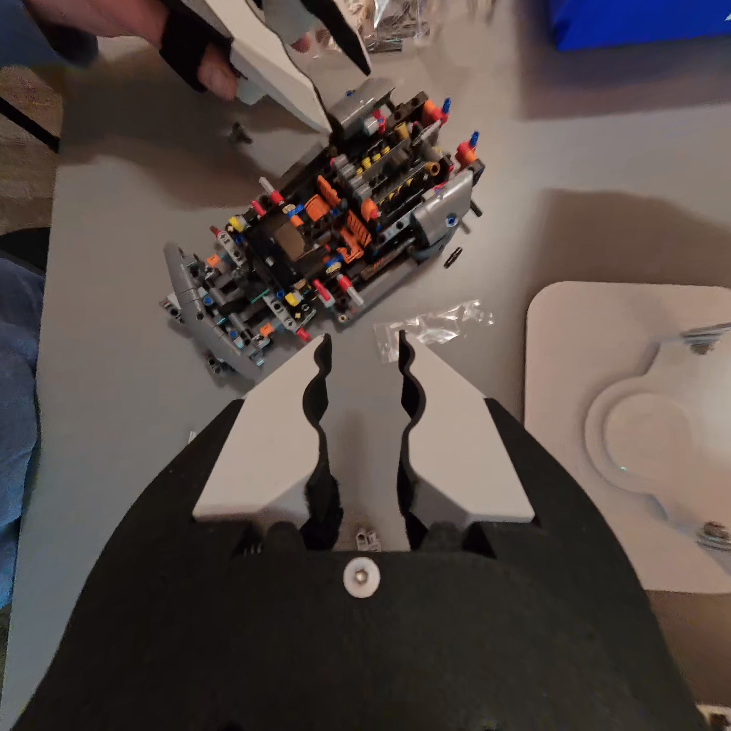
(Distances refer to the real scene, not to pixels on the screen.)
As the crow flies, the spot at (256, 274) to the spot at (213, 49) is 12.4cm.
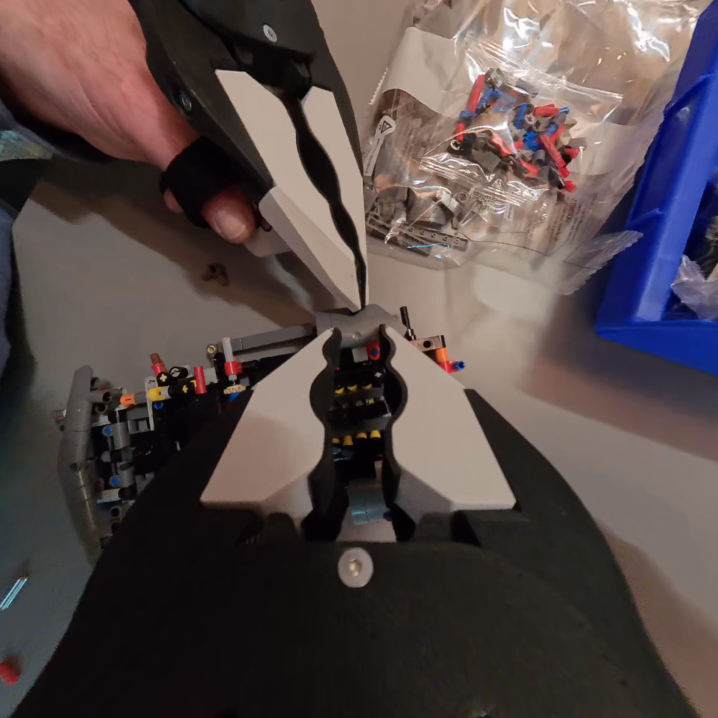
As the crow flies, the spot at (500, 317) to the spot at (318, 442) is 17.5cm.
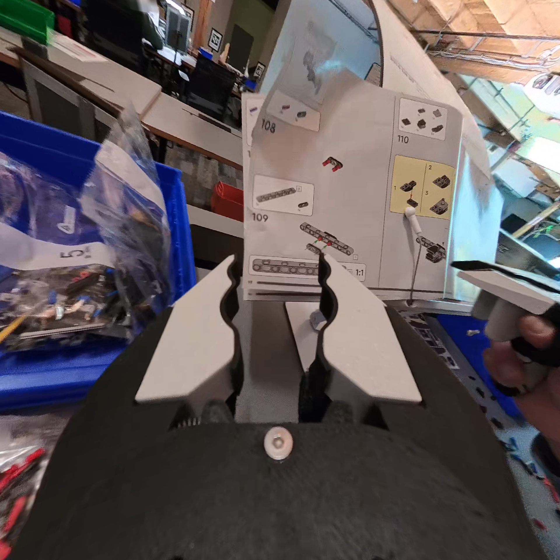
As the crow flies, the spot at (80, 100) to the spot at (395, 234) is 56.9cm.
